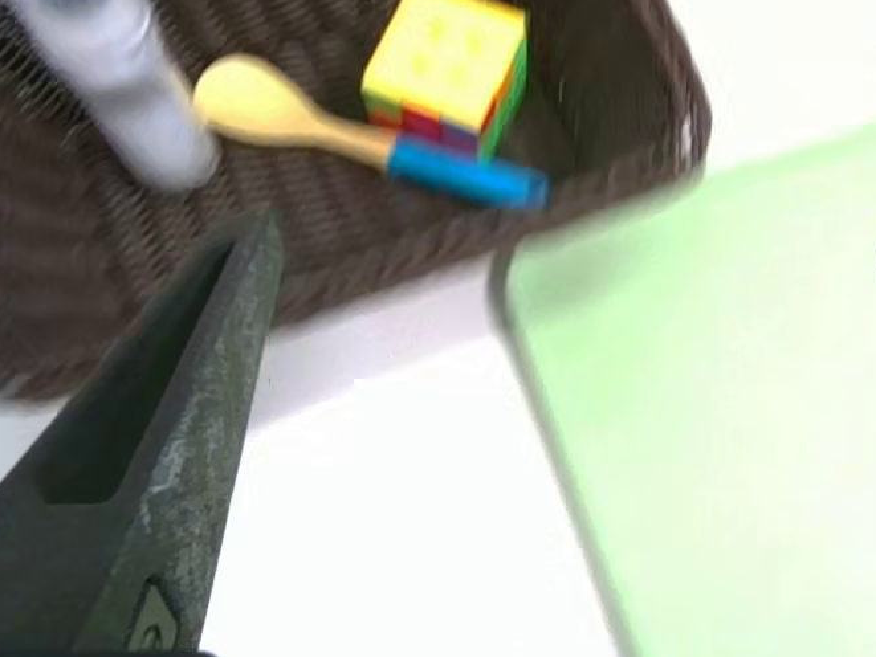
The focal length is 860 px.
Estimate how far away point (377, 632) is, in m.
0.363
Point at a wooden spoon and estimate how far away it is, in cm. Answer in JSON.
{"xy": [273, 109], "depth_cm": 42.2}
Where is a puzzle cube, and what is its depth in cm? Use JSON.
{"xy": [448, 62], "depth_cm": 37.0}
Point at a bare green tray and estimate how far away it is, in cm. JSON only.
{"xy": [870, 382], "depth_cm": 39.6}
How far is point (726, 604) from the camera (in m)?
0.365
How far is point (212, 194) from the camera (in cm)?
41.6
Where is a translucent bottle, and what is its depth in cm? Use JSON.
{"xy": [101, 76], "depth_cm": 31.0}
